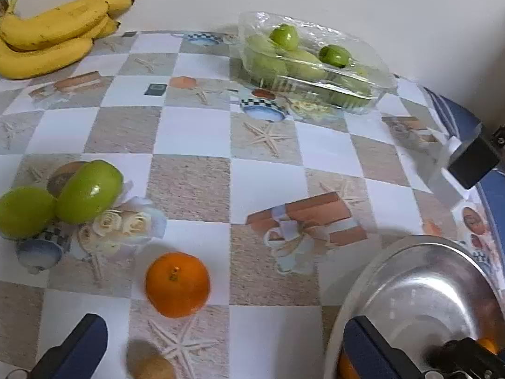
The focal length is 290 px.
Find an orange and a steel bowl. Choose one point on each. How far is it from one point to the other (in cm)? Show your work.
Orange: pixel (177, 281), depth: about 15.5 cm
Steel bowl: pixel (423, 292), depth: about 20.1 cm
Difference in the image plane: about 20.1 cm
Depth difference = 20.1 - 15.5 = 4.6 cm
Distance = sqrt(difference in the image plane^2 + depth difference^2) = sqrt(20.1^2 + 4.6^2) = 20.6 cm
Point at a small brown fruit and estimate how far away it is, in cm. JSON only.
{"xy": [154, 376], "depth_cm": 13.9}
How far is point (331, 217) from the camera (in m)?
0.22
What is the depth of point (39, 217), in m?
0.17
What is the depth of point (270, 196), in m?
0.22
